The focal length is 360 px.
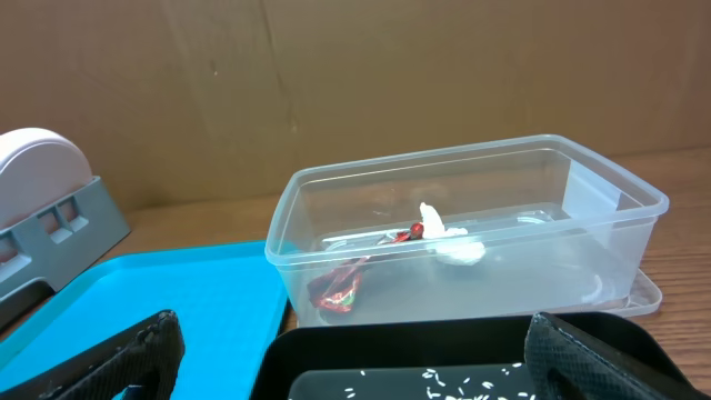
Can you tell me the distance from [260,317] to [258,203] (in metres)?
0.293

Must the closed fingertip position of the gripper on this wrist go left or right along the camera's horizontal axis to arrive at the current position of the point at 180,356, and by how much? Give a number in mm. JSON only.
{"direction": "left", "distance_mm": 46}

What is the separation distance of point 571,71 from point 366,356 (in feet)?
1.634

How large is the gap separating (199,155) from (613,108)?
0.677m

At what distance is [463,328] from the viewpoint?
0.270 metres

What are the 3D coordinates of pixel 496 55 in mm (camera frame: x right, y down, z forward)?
(208, -208, 520)

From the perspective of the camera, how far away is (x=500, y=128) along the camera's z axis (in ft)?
1.871

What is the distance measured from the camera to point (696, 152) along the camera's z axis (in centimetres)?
54.1

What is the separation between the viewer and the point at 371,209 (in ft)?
1.492

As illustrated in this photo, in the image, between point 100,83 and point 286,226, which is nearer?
point 286,226

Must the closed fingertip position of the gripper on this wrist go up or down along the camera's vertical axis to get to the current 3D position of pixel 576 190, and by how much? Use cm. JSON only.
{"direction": "up", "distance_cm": 4.3}

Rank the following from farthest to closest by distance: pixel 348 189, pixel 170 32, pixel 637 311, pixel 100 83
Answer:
pixel 100 83 → pixel 170 32 → pixel 348 189 → pixel 637 311

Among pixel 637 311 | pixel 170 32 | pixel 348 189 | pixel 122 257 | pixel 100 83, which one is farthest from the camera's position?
pixel 100 83

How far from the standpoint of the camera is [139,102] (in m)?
0.598

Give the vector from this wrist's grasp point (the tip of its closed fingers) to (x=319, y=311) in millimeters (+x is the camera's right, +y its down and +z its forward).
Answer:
(-28, 62, 212)

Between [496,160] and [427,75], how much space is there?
0.632ft

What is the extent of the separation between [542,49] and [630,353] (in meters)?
0.424

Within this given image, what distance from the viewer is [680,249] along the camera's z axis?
35.9 cm

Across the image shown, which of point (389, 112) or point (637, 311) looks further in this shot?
point (389, 112)

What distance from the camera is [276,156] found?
24.56 inches

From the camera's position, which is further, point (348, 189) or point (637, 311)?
point (348, 189)

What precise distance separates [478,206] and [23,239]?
57.0cm

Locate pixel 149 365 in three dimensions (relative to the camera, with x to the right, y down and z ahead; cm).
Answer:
(-4.6, 3.8, 8.1)

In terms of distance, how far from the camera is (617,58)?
1.676ft

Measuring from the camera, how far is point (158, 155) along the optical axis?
2.108ft

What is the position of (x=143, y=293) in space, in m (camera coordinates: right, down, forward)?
(-0.254, 0.116, 0.436)

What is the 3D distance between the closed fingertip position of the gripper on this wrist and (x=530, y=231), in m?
0.214
